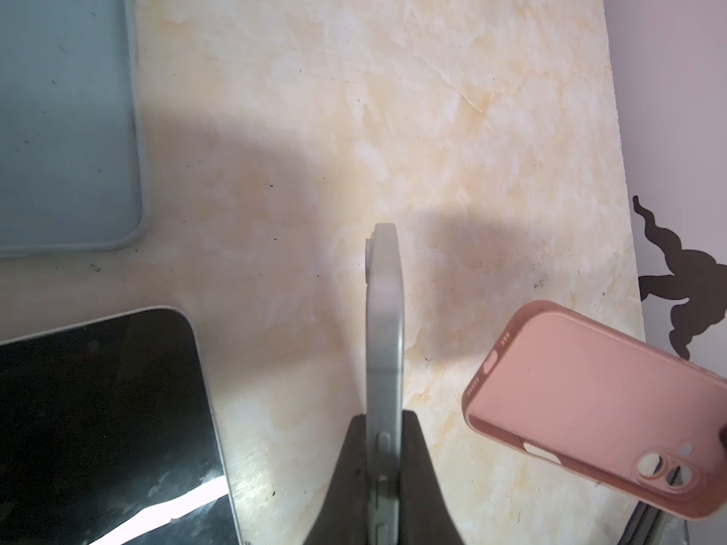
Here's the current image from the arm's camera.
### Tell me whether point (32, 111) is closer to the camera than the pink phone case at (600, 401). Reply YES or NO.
YES

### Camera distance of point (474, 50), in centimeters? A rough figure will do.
about 23 cm

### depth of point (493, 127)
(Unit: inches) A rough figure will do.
about 9 in

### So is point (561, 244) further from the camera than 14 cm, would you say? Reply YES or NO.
YES

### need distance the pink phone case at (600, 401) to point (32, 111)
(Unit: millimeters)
about 256 mm

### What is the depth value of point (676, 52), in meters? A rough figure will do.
about 0.38 m

